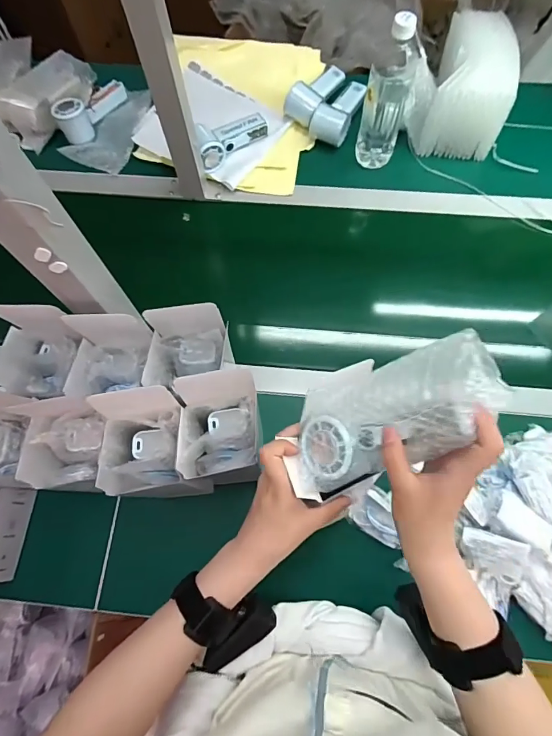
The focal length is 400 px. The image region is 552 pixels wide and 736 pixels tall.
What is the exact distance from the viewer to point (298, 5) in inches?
50.51

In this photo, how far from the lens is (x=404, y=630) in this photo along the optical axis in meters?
0.38

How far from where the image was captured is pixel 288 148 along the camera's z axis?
2.409ft

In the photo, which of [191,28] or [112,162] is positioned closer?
[112,162]

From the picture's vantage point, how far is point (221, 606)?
34.9 centimetres

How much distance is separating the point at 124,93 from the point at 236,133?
0.832 ft

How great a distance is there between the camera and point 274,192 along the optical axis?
0.72 m

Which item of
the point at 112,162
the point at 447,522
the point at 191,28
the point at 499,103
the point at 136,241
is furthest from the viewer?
the point at 191,28

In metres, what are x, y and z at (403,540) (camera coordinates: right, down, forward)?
(0.102, 0.137, 0.323)

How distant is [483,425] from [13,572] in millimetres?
572

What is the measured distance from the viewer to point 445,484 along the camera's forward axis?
300mm

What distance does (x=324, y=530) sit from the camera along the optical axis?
0.53 meters

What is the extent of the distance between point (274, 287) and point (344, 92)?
0.49 metres

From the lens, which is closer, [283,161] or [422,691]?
[422,691]

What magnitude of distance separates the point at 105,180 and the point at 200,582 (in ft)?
2.23

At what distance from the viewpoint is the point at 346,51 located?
4.154 ft

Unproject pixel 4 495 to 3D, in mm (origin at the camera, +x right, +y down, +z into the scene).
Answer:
(-332, 156, 493)

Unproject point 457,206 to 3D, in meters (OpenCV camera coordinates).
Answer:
(0.330, -0.292, 0.733)

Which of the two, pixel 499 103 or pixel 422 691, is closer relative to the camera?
pixel 422 691

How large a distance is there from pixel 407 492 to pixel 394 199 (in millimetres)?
611

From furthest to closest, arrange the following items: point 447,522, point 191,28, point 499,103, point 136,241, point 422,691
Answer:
1. point 191,28
2. point 136,241
3. point 499,103
4. point 422,691
5. point 447,522

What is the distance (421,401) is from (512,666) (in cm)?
20.5

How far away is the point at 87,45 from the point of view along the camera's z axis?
52.82 inches
